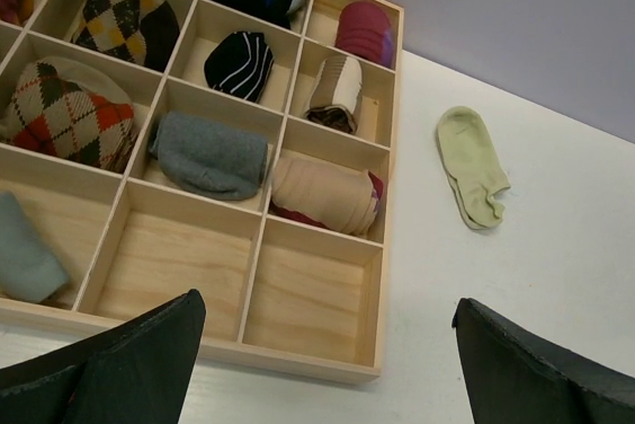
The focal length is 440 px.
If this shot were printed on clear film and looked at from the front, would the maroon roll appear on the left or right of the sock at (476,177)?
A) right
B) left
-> B
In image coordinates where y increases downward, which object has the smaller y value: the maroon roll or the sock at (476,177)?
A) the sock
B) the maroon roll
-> B
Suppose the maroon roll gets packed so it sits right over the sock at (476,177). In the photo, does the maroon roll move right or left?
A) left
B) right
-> B
